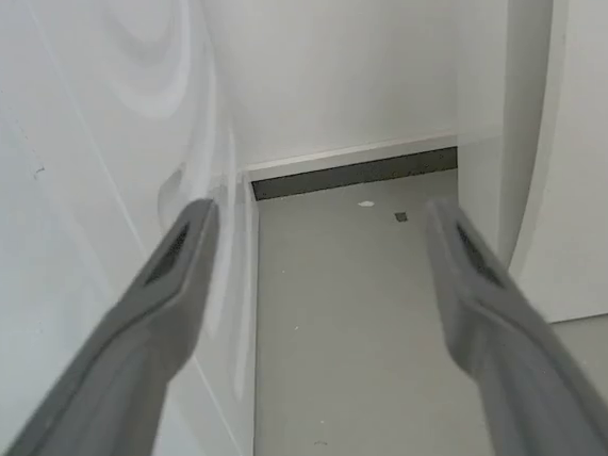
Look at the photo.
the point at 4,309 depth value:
283 mm
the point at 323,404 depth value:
590 mm
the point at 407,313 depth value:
660 mm
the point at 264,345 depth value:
664 mm
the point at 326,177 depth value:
867 mm
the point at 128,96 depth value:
347 mm
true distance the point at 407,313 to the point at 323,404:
155 mm
